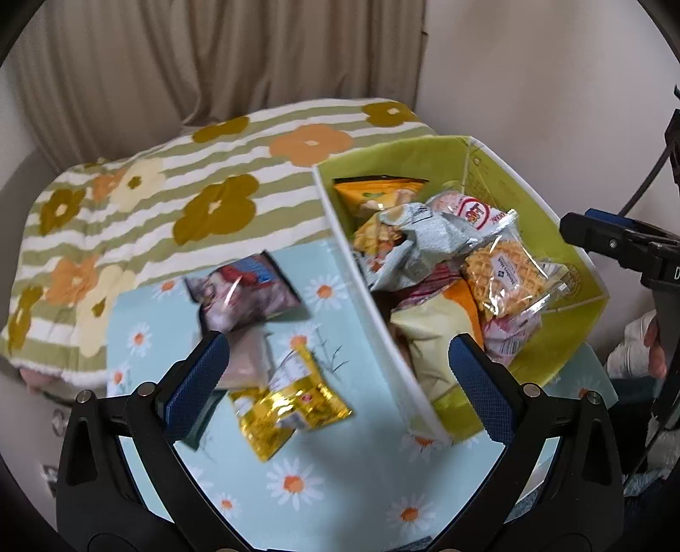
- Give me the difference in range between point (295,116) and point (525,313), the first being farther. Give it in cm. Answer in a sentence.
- It's 75.9 cm farther away.
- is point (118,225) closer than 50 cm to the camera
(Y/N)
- N
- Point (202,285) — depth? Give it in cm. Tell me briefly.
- Close to 25.8 cm.
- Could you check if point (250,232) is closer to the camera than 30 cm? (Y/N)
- N
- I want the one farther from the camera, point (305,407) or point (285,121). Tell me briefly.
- Point (285,121), I'd say.
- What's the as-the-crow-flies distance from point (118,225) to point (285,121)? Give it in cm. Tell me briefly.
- Close to 76.9 cm.
